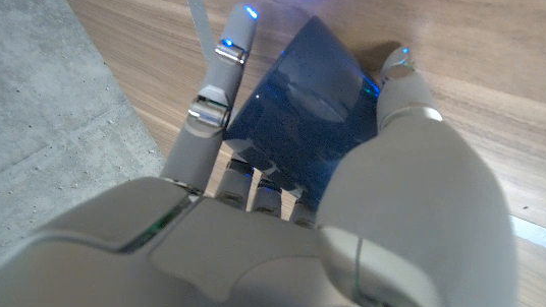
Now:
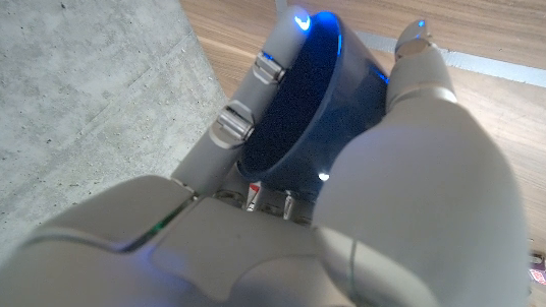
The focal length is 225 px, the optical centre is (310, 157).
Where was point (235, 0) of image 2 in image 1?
[170, 81]
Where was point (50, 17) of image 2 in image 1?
out of view
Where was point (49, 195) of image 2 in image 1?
out of view
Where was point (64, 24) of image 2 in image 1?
out of view
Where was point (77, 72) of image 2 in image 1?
out of view
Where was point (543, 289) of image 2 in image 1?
out of view
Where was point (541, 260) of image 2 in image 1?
out of view
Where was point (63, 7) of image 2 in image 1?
out of view
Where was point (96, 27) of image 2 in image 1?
out of view
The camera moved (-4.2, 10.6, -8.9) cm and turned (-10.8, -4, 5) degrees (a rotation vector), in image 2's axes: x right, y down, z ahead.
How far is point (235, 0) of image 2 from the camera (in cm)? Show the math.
Same point in image 1: (170, 81)
Lens distortion: small, but non-square pixels can throw off triangulation
Depth by eye ≈ 35.1 cm
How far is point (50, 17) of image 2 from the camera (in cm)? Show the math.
Same point in image 1: out of view, so can't triangulate
Depth by eye ≈ 28.2 cm
